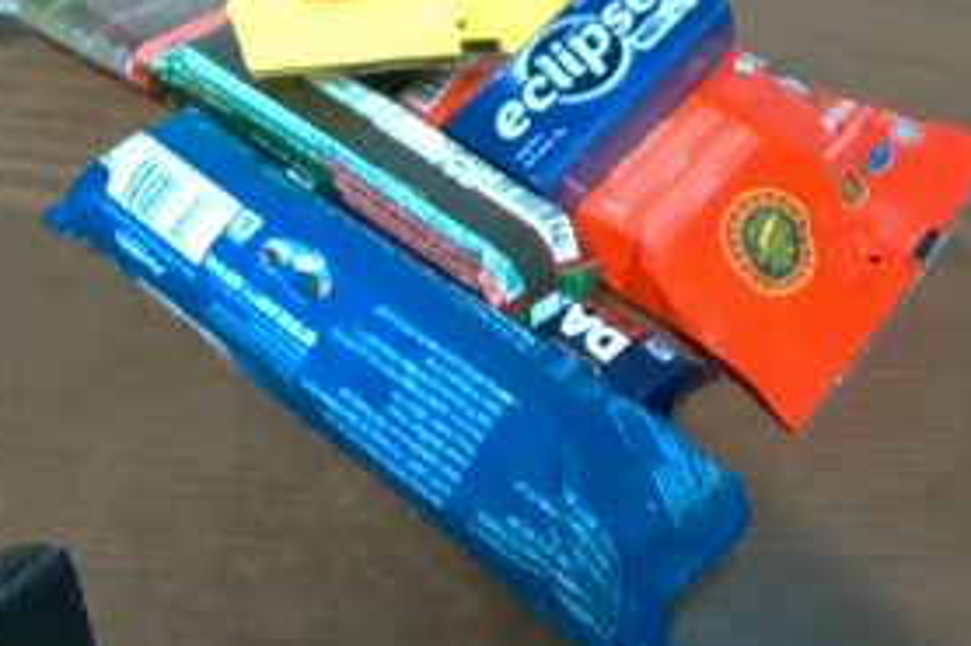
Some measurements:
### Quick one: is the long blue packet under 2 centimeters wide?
Nope

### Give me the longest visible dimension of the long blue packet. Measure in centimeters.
16.5

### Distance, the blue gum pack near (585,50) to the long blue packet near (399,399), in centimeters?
11.0

